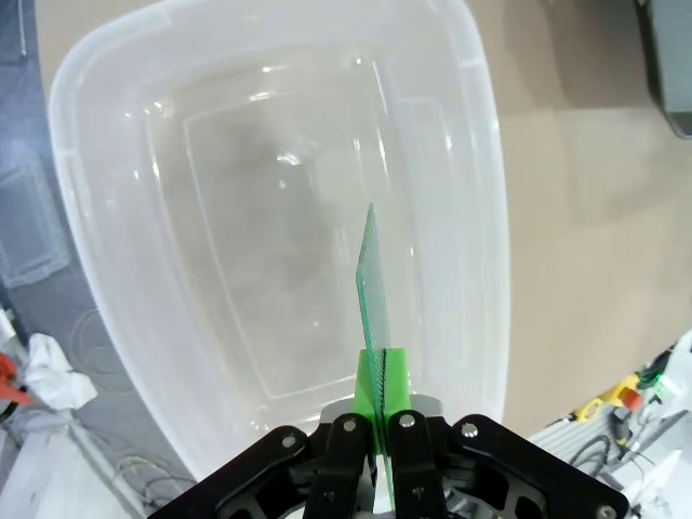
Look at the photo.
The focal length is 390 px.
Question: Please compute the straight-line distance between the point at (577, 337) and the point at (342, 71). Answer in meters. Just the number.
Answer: 0.383

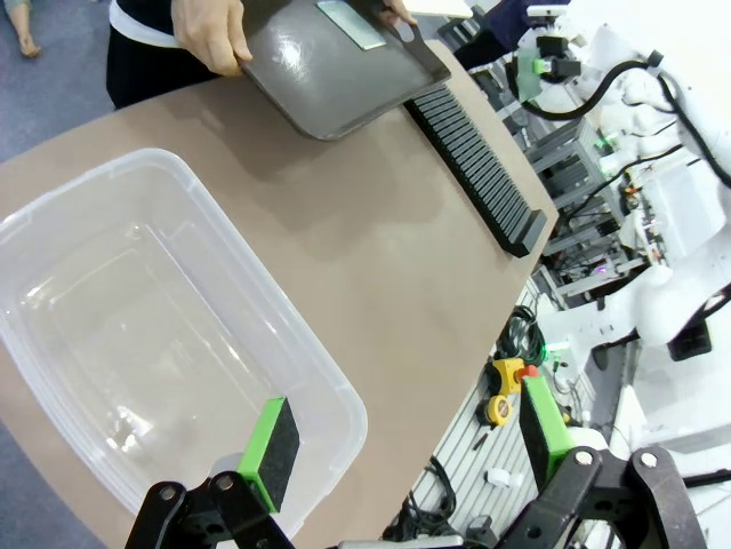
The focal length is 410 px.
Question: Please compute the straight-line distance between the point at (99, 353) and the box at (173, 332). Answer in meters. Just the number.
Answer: 0.079

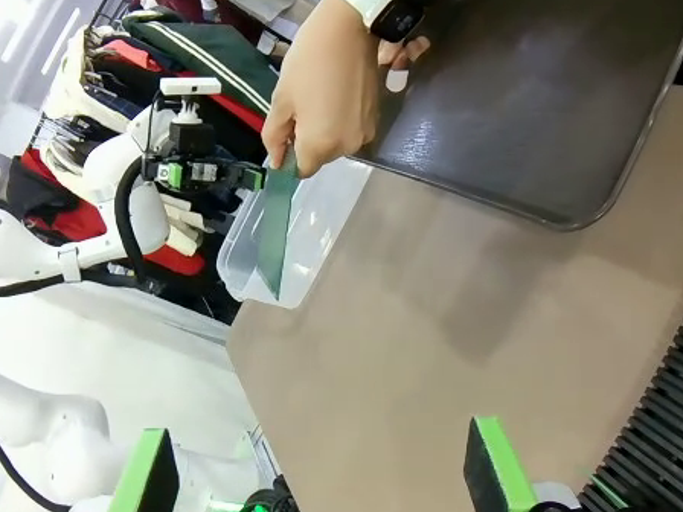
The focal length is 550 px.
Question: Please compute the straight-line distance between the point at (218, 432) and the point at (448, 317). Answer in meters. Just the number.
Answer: 1.799

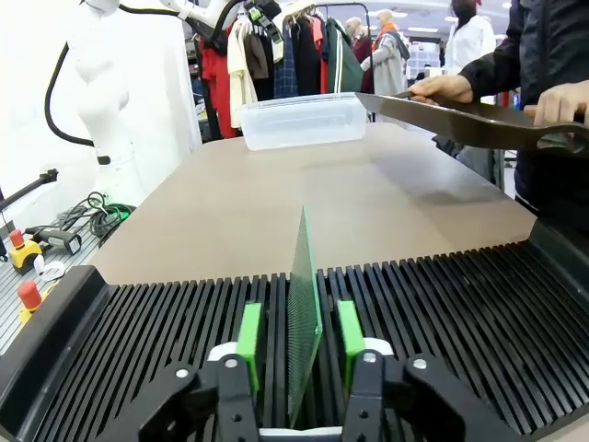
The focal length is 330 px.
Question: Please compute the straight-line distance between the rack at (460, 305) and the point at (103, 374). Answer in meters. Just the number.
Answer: 0.257

